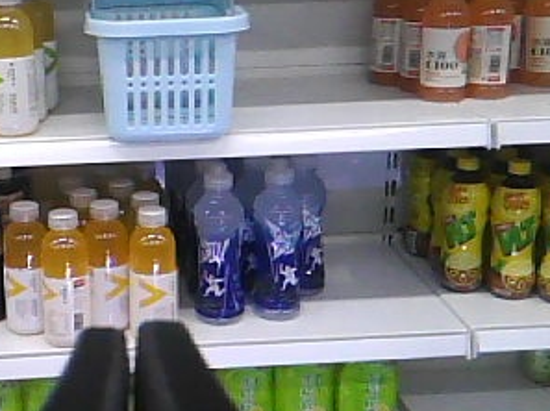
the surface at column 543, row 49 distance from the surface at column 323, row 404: 62.8 centimetres
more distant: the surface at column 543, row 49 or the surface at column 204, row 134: the surface at column 543, row 49
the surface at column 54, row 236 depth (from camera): 117.3 centimetres
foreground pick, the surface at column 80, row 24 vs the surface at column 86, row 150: the surface at column 86, row 150
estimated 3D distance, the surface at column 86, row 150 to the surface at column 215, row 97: 17.4 centimetres
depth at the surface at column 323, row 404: 147.9 centimetres
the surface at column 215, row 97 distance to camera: 110.7 centimetres
